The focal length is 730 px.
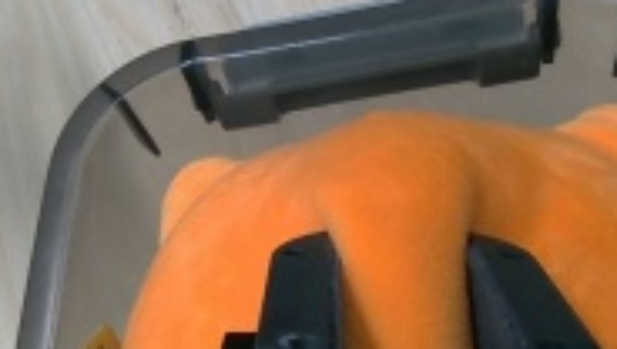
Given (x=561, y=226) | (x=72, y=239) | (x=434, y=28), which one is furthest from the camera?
(x=434, y=28)

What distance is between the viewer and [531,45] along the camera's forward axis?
0.194 meters

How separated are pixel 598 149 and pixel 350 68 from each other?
79 mm

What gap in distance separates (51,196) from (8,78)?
0.253 meters

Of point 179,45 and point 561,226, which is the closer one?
point 561,226

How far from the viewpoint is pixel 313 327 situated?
0.250ft

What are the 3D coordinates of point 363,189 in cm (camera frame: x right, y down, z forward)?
(0.8, 0.2, 11.0)

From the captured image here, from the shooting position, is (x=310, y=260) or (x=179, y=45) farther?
(x=179, y=45)

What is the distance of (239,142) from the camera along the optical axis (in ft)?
0.704

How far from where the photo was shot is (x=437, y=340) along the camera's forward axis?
0.283 feet

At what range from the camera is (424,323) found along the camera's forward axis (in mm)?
88

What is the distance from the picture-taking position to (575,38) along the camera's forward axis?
0.190 meters

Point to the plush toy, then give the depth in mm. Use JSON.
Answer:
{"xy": [420, 196], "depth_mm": 107}

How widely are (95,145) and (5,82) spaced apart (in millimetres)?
245

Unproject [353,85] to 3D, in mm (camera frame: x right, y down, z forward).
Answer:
(13, -24, 203)

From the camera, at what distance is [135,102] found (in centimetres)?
19.5

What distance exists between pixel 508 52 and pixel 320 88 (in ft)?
0.168

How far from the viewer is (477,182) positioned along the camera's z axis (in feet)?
0.390
